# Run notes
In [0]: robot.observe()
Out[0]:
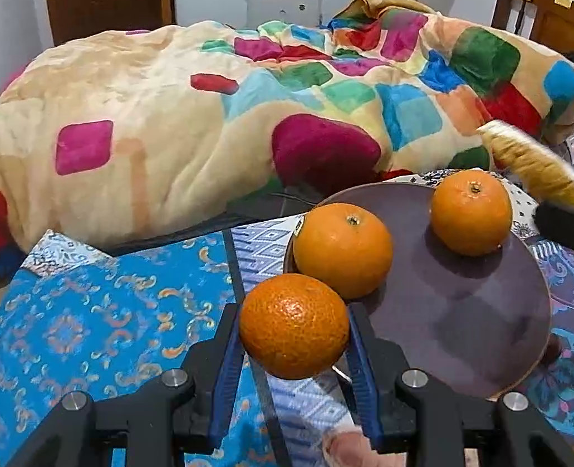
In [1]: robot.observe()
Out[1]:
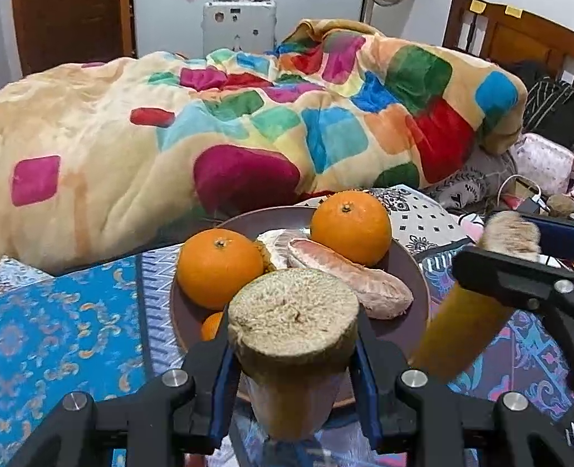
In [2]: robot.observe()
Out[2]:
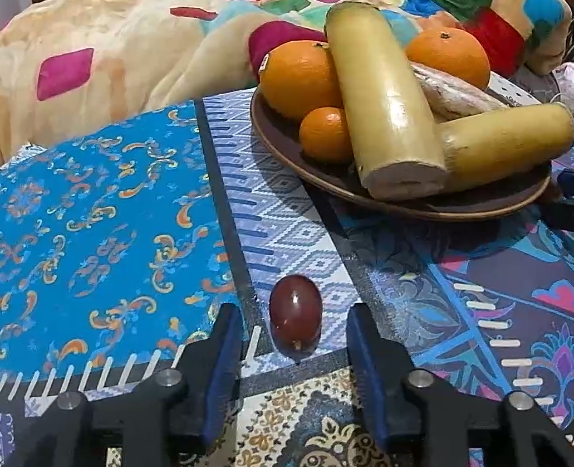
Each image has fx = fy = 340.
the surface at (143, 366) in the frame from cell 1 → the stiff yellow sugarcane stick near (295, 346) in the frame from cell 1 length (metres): 0.19
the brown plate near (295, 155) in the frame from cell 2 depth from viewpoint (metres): 0.17
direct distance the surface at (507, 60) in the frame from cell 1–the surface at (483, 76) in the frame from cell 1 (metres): 0.89
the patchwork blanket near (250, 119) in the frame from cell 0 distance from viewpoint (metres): 0.40
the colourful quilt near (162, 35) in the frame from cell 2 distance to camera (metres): 0.40
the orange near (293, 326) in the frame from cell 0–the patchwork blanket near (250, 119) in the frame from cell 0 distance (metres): 0.35
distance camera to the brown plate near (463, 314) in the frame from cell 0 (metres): 0.21
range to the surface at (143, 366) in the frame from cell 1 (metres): 0.21
